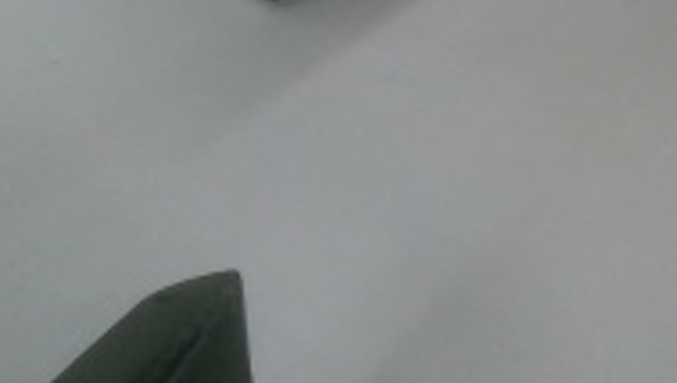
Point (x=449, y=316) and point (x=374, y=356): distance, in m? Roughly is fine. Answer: 0.02m.
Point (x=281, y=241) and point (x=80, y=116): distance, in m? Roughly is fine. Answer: 0.05m.
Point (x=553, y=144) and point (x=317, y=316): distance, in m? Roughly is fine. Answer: 0.08m.
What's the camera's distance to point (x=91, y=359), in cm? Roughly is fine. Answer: 8cm.
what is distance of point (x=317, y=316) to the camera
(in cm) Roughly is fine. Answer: 16cm.
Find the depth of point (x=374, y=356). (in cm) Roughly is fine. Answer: 15cm.
